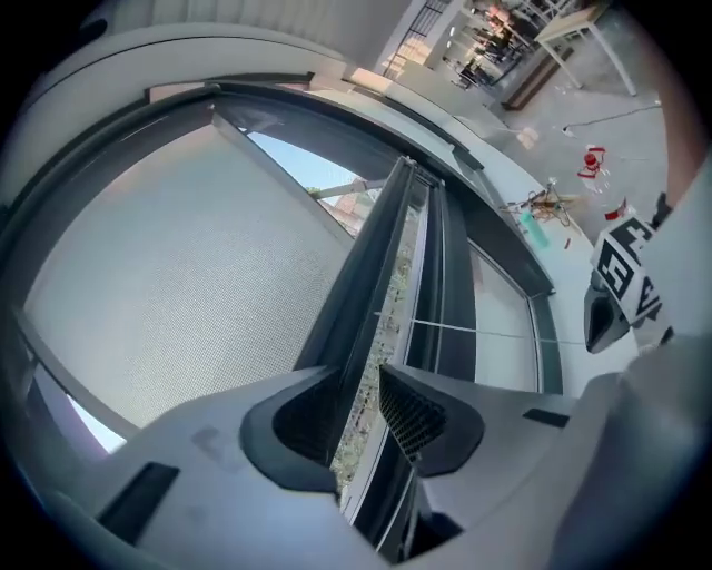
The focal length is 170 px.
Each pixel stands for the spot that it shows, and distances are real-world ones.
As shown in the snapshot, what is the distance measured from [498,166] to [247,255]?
86.16 inches

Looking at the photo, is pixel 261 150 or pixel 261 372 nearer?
pixel 261 372

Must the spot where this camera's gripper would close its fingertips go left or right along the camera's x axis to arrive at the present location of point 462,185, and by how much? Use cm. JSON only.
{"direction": "right", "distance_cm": 26.2}

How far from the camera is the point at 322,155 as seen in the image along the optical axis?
0.416 m

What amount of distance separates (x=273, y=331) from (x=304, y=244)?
268 mm

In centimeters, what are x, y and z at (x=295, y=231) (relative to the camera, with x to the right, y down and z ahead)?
(-19.4, -16.3, 48.2)

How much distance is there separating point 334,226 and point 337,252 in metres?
0.091

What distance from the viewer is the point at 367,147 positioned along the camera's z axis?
1.123 feet

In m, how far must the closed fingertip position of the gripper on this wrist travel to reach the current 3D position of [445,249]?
0.210

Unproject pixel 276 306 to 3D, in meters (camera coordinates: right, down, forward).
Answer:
(-0.212, 0.057, 0.404)

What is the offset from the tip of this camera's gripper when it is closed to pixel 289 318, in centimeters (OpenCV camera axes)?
(-19.0, 3.8, 31.0)

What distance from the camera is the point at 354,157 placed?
0.389 metres

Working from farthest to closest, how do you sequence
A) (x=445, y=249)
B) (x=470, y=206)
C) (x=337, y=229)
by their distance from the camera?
(x=337, y=229) > (x=470, y=206) > (x=445, y=249)

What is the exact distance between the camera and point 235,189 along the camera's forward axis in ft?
1.220

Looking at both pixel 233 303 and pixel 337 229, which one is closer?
pixel 233 303

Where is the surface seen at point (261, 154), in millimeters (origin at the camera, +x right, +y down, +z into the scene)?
(-302, -406, 403)

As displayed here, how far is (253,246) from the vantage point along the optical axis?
0.391 m

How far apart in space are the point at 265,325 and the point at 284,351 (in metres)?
0.081

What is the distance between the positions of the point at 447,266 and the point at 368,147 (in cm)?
34.4

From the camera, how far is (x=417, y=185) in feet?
1.219

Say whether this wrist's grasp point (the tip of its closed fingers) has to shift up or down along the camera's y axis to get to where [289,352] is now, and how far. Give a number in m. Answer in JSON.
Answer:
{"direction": "down", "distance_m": 0.121}

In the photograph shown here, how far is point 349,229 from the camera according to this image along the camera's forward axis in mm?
593

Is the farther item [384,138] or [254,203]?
[254,203]

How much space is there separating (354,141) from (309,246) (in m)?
0.318

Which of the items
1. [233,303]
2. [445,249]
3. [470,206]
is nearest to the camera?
[445,249]

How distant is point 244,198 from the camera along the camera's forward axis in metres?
0.388

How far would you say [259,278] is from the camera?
39.0cm
